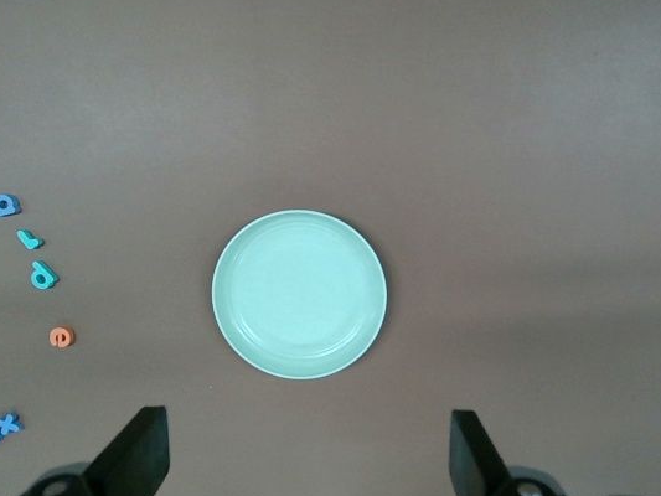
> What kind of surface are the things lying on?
A plain, smooth grey-brown surface
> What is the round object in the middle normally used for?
It is normally used for serving or holding food.
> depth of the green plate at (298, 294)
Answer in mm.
564
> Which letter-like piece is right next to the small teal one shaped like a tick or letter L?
A teal piece that looks like a letter d is just below it.
